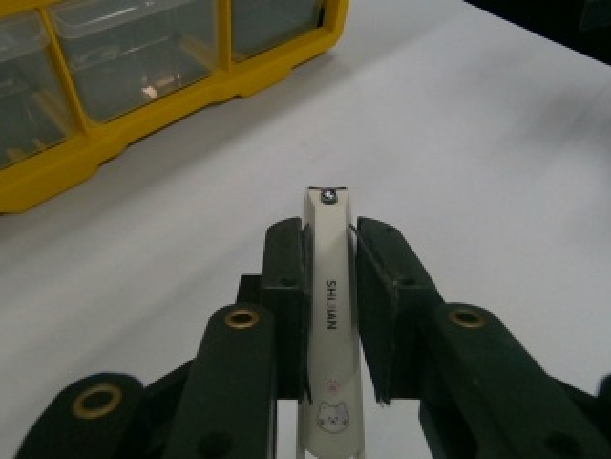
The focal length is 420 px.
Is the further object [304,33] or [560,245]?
[304,33]

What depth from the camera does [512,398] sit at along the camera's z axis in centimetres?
5.4

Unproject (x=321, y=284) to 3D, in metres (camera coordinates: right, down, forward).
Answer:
(0.003, 0.012, 0.093)

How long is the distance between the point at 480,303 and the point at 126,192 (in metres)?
0.24

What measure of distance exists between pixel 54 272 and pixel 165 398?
8.19 inches

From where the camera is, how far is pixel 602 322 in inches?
10.42

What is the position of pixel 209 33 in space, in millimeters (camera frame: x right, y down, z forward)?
(-70, -142, 296)

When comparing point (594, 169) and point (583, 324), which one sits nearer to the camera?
point (583, 324)

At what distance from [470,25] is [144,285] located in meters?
0.47

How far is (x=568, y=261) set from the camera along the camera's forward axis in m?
0.29

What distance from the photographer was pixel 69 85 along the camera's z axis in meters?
0.23

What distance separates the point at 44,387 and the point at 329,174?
0.716ft

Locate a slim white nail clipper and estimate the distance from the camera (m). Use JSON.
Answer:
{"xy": [327, 316], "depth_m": 0.090}

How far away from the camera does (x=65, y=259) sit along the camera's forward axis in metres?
0.24

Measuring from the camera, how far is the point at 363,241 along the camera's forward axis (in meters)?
0.09

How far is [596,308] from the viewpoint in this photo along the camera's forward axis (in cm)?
27.1

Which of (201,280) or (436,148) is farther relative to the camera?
(436,148)

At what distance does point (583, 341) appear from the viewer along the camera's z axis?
0.26 metres
